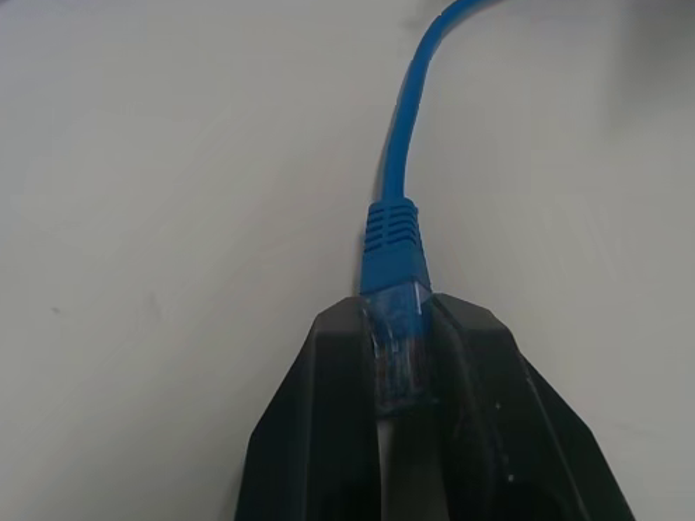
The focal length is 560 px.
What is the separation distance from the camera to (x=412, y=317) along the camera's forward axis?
0.304 feet

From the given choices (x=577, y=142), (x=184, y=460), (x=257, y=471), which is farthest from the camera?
(x=577, y=142)

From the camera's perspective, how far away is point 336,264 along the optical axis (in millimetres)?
113

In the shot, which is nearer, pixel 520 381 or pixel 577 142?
pixel 520 381

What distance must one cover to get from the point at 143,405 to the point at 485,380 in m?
0.061

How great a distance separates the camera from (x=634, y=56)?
6.29 inches

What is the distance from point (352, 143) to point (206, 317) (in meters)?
0.055

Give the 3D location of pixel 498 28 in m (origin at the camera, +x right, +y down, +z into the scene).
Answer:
(0.045, -0.069, 0.164)

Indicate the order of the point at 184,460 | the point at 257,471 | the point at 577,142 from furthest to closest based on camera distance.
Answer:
the point at 577,142
the point at 184,460
the point at 257,471

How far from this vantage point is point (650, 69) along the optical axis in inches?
6.18

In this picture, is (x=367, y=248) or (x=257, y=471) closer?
(x=257, y=471)

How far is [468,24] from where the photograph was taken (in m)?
0.164

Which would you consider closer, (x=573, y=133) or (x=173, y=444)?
(x=173, y=444)

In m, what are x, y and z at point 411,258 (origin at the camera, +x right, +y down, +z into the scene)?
(0.012, 0.000, 0.101)

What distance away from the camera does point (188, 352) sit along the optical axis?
0.103 metres

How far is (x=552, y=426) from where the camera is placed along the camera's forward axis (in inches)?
2.54

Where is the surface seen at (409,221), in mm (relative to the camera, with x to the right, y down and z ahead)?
(12, -8, 109)

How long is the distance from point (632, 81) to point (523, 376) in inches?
4.77

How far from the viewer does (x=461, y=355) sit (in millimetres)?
73

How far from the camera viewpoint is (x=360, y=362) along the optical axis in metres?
0.072

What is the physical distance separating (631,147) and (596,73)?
1.14 inches

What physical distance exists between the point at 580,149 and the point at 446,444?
0.300 feet

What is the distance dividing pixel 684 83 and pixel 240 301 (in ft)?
0.453
